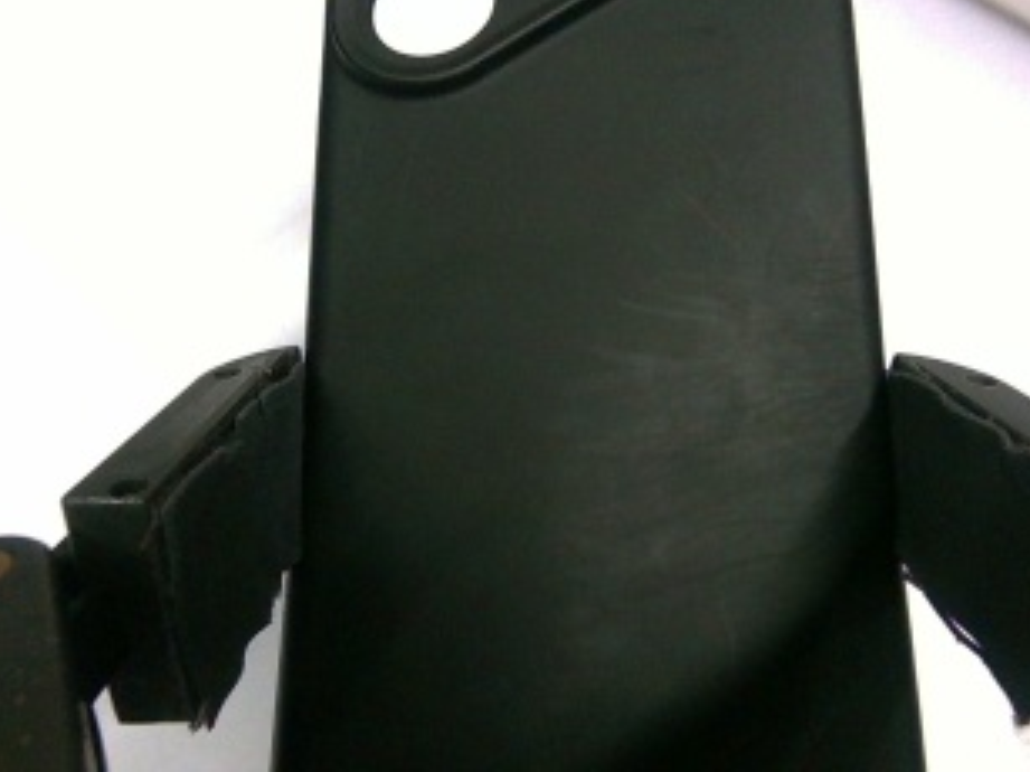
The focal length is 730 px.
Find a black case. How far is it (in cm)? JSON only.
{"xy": [598, 592], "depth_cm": 8.4}
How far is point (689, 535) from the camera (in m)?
0.084
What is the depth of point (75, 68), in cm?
22.2
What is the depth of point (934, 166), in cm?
20.5
